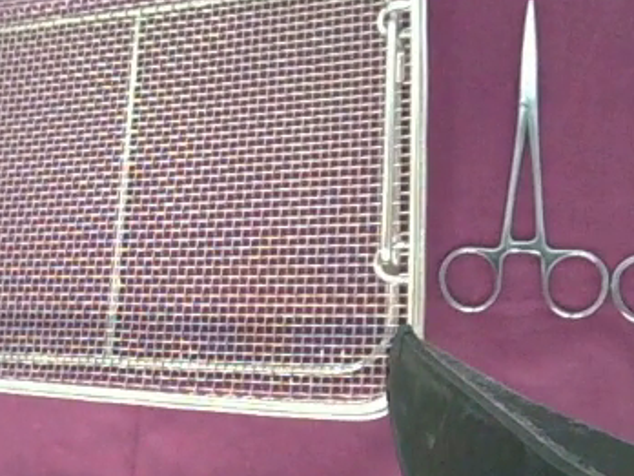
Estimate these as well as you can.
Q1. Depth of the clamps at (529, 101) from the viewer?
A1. 40.7 cm

